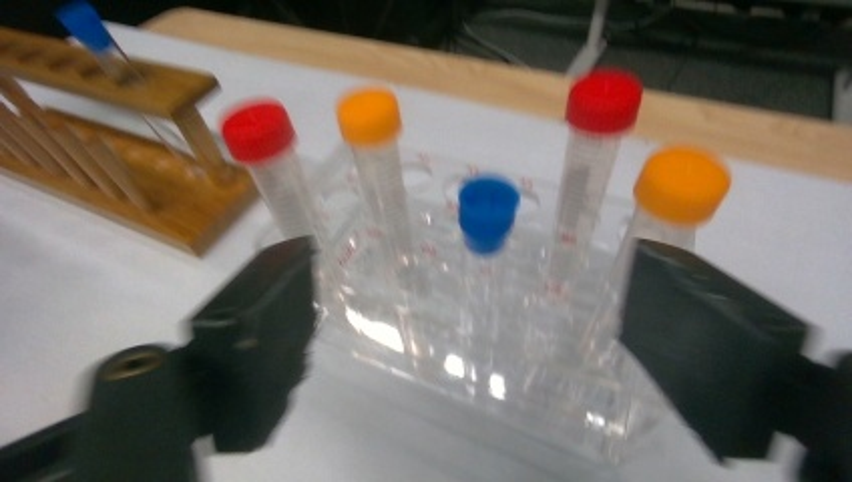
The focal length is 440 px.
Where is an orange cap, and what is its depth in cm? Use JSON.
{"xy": [682, 185], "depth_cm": 10.9}
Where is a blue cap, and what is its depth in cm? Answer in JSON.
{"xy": [489, 195], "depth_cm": 11.8}
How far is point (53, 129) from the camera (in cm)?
23.9
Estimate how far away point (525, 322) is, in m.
0.15
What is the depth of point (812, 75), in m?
1.36
